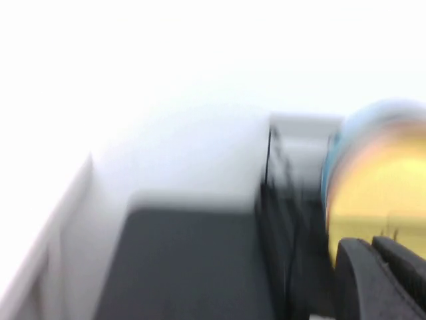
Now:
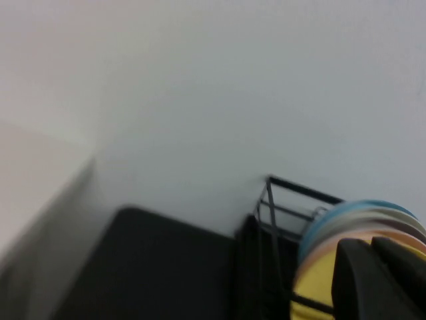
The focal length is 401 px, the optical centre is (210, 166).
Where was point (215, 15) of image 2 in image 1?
out of view
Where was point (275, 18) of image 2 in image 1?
out of view
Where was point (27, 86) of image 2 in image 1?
out of view
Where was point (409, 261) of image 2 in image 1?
on the gripper
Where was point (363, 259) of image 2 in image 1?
on the gripper
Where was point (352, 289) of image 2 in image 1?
on the gripper
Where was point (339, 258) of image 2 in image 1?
on the gripper
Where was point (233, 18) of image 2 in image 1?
out of view
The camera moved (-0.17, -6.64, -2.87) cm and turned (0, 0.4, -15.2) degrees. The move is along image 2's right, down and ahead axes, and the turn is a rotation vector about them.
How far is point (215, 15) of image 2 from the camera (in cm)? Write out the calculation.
Match in image 1: out of view, so can't triangulate
Depth ≈ 60.4 cm
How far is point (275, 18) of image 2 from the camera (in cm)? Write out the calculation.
Match in image 1: out of view, so can't triangulate
Depth ≈ 59.7 cm
